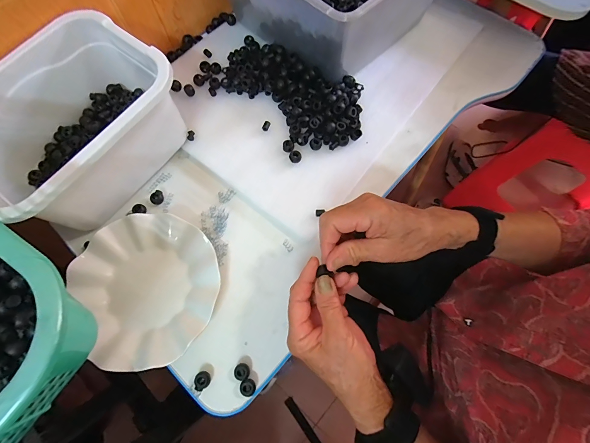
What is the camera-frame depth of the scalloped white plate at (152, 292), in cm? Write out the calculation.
Edges: (142, 214), (142, 370)
Real size across the view ~ 19.4 cm
Size in the image = 370 - 214 = 156 px
Focal length ~ 290 px
Depth = focal length * real size / size in the image = 290 * 19.4 / 156 = 36.1 cm
